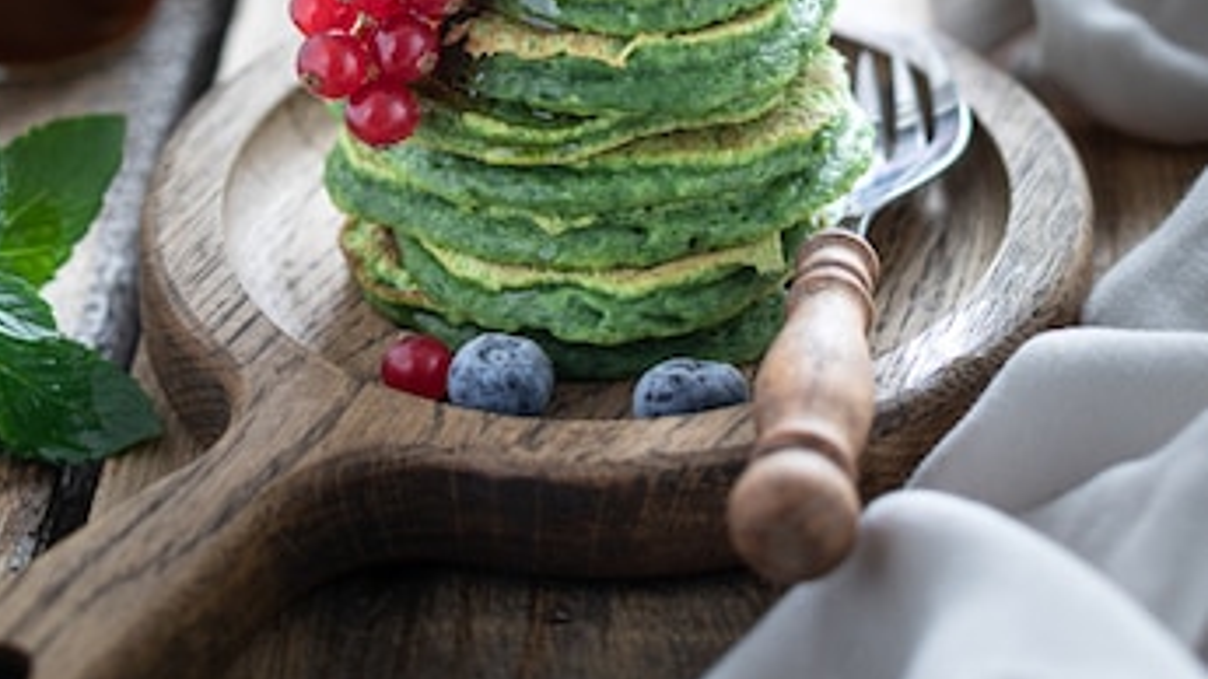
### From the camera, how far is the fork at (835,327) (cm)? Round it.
82

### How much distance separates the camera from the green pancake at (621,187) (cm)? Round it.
85

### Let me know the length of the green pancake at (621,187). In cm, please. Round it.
9

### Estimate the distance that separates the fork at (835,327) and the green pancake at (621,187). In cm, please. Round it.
5

